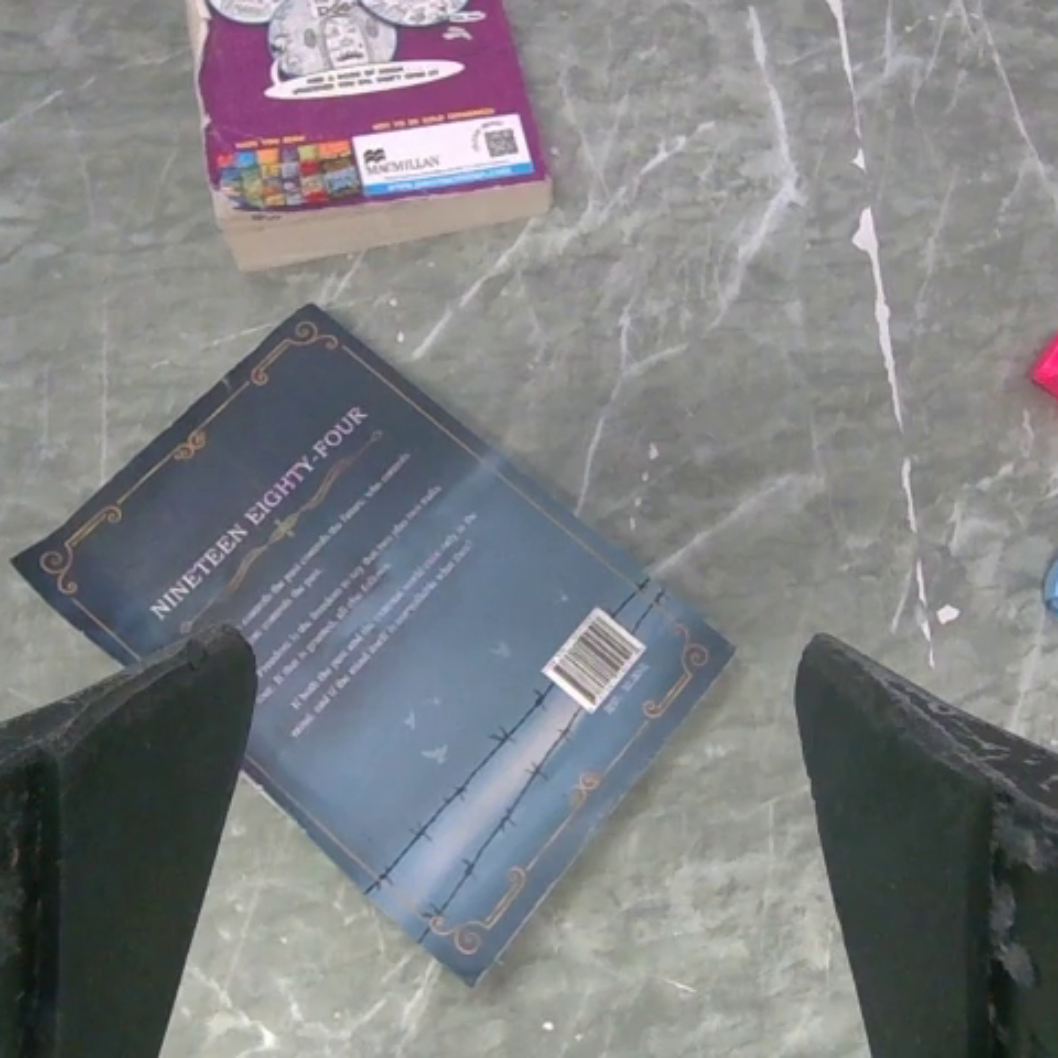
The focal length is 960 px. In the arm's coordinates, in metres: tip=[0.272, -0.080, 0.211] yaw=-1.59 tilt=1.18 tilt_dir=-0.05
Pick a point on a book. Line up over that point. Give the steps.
Book: pixel (488, 671)
Spot straight below the gripper: (507, 739)
Error right in the picture ~ -0.007 m
Error up in the picture ~ 0.023 m
Picture right, in the arm's axes = (cos(yaw), sin(yaw)) = (cos(-1.59), sin(-1.59)) = (-0.019, -1.000)
Picture up, in the arm's axes = (-sin(yaw), cos(yaw)) = (1.000, -0.019)
Move = error right * picture right + error up * picture up = -0.007 * (-0.019, -1.000) + 0.023 * (1.000, -0.019) = (0.023, 0.007) m
Goal = tip + move = (0.272, -0.080) + (0.023, 0.007) = (0.295, -0.073) m
Distance to move = sqrt(0.023**2 + 0.007**2) = 0.024 m
Lined up before moving (within 0.02 m)? 0.024 >= 0.02, so no
